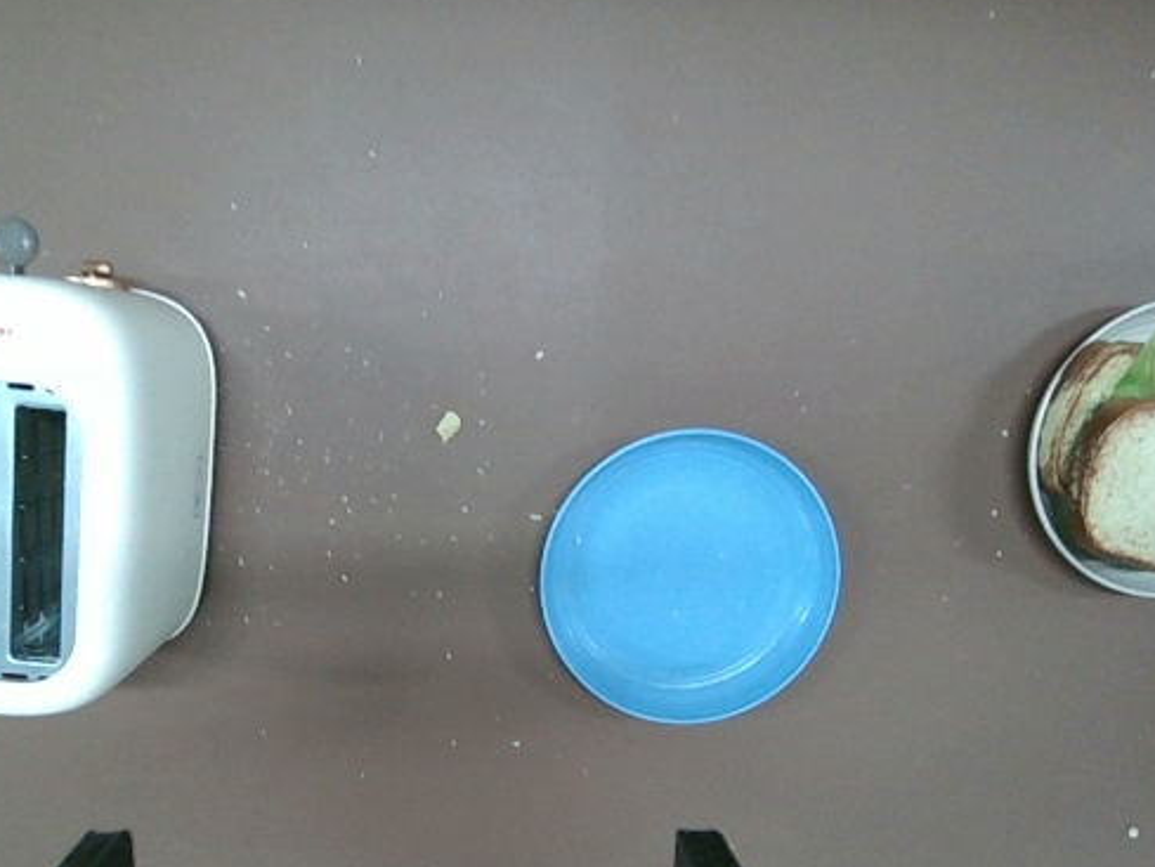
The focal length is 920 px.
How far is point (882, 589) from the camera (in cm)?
62.8
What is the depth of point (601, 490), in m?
0.605
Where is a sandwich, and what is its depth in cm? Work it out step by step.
Pixel: (1127, 428)
Opposite edges: (1126, 343), (1126, 565)
Span in the image = 565 − 343 = 222 px
Physical span ≈ 14.1 cm
Distance from the camera = focal length × physical span ÷ span in the image = 920 × 14.1 ÷ 222 = 58.4 cm
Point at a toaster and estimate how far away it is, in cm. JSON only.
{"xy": [29, 494], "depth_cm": 46.4}
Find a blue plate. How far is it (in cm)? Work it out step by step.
Pixel: (690, 553)
Opposite edges: (542, 576), (839, 576)
Span in the image = 839 − 542 = 297 px
Physical span ≈ 19.7 cm
Distance from the camera = focal length × physical span ÷ span in the image = 920 × 19.7 ÷ 297 = 61.0 cm
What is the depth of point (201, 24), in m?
0.565
